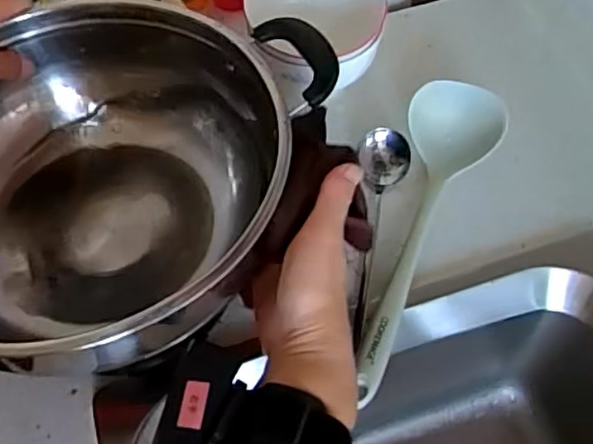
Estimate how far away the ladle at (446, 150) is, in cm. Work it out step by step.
Edge pixels: (505, 107), (358, 405)
Actual span ≈ 27.0 cm
Apparent span = √((505 − 358)² + (405 − 107)²) = 332 px
Focal length ≈ 630 px
Depth = focal length × actual span ÷ apparent span = 630 × 27.0 ÷ 332 = 51.2 cm
